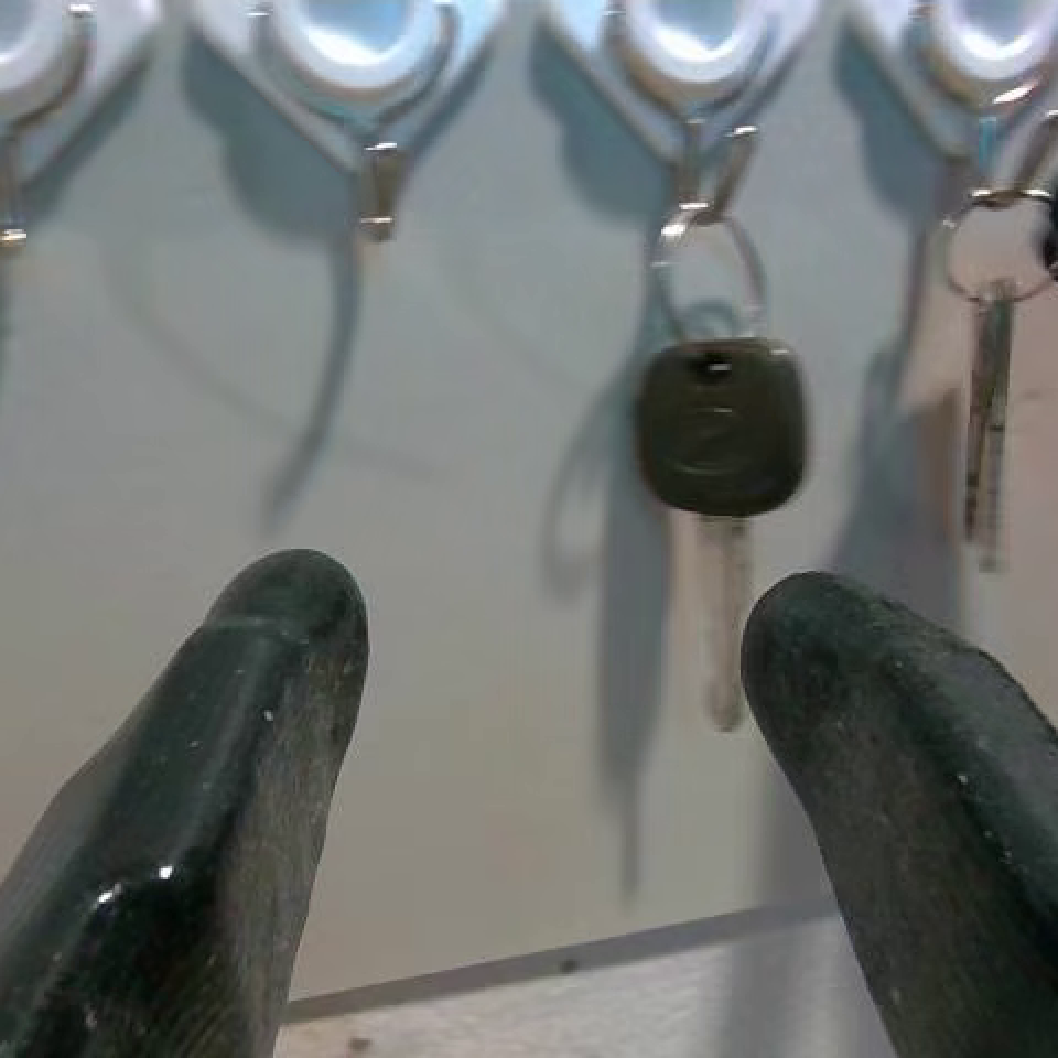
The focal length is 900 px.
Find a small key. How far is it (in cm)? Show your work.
Position in the image: (997, 298)
Opposite edges: (980, 553), (996, 281)
Apparent size = √((996 − 980)² + (553 − 281)²) = 272 px
Real size ≈ 5.7 cm
Depth = focal length × real size ÷ apparent size = 900 × 5.7 ÷ 272 = 18.9 cm
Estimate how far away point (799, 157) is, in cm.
17.1
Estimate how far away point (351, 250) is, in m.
0.160
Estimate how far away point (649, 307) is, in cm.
17.3
